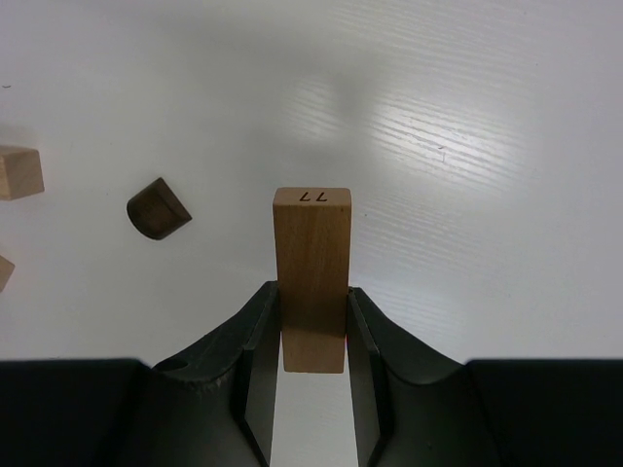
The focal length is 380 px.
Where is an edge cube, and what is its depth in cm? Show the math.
Position in the image: (19, 172)
Endpoints: (22, 147), (22, 197)
Span in the image = 197 − 147 = 50 px
Real span ≈ 3.3 cm
Depth = focal length × real span ÷ span in the image = 380 × 3.3 ÷ 50 = 25.1 cm
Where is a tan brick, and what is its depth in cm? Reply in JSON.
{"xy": [311, 253], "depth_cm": 12.4}
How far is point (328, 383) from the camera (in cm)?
30.4
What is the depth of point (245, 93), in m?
0.238
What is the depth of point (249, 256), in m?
0.274
